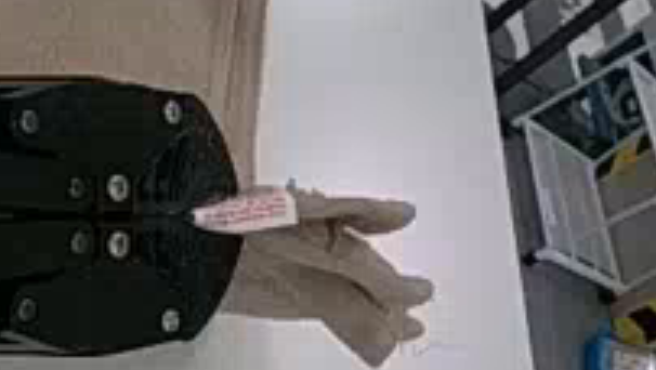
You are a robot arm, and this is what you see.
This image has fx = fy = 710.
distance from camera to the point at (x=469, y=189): 0.54 metres
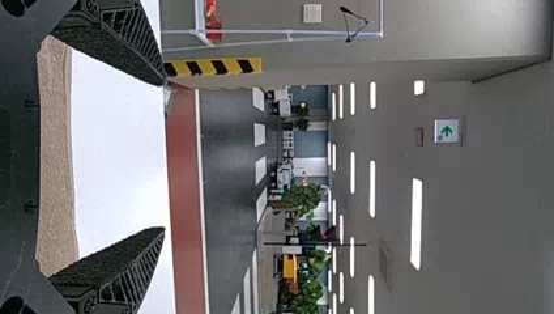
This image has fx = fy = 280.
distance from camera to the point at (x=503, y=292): 2.30 metres
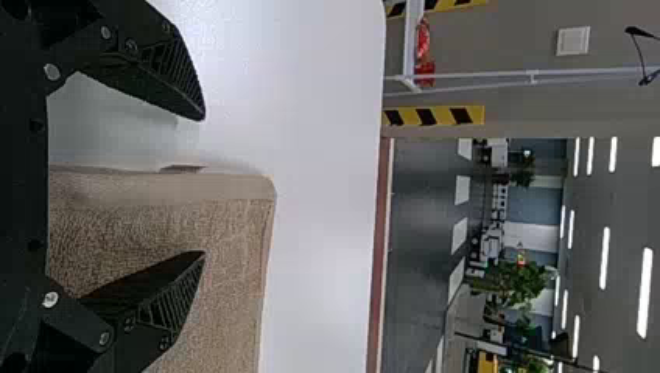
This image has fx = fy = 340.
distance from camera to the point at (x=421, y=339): 4.47 metres
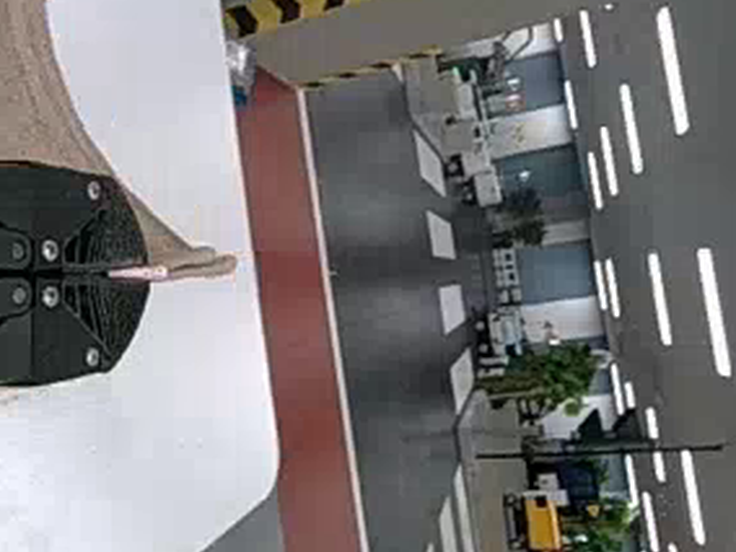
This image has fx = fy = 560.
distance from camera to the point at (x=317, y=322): 3.02 metres
